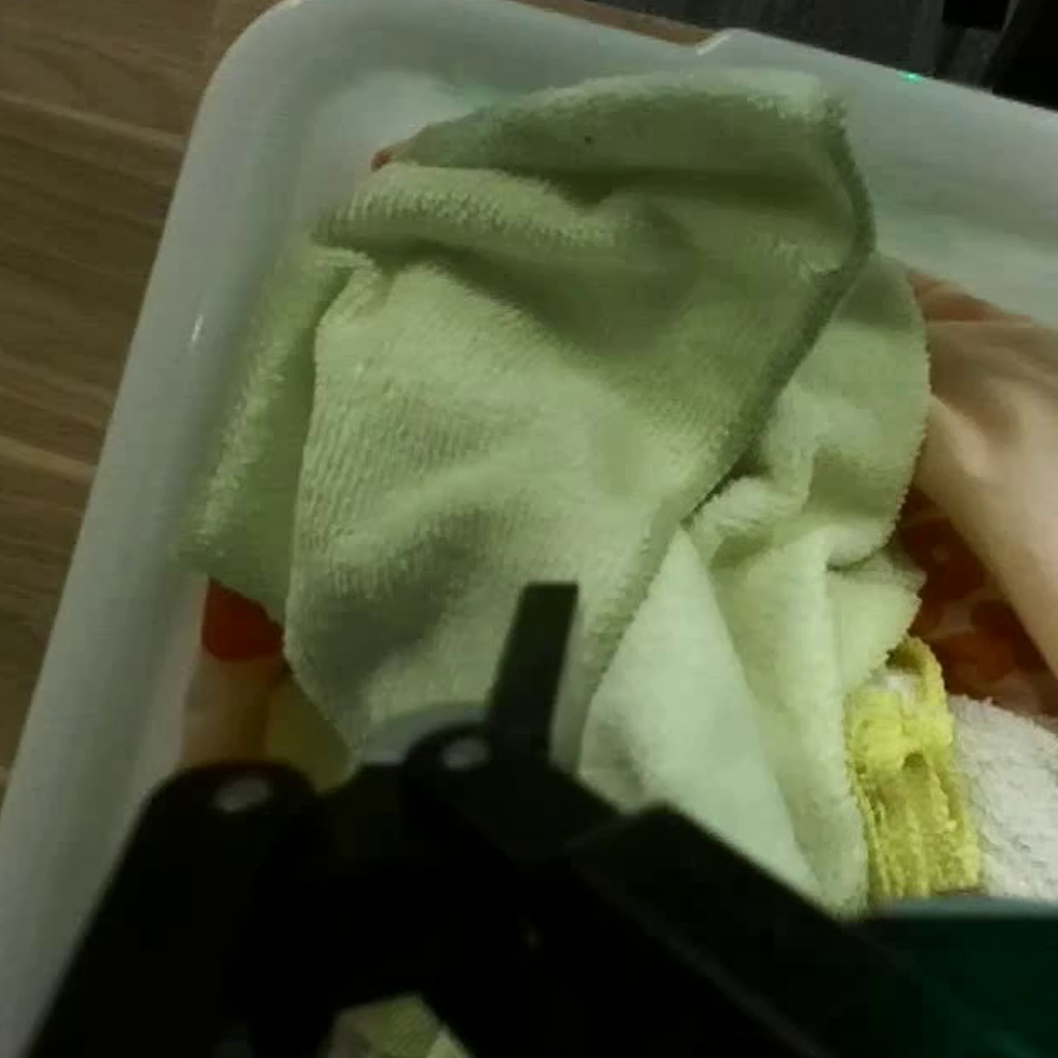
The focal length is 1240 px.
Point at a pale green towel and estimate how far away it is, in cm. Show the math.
Position in the image: (595, 399)
Edge pixels: (241, 390), (900, 506)
Apparent size = √((900 − 241)² + (506 − 390)²) = 669 px
Actual size ≈ 14.0 cm
Depth = focal length × actual size ÷ apparent size = 1240 × 14.0 ÷ 669 = 25.9 cm
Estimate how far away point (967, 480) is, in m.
0.260
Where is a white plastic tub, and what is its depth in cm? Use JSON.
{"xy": [156, 350], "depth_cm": 24.5}
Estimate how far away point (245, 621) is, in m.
0.277
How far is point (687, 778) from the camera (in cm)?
18.0
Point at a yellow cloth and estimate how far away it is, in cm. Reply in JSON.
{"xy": [915, 788], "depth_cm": 23.4}
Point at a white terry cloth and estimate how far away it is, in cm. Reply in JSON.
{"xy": [1043, 805], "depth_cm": 25.0}
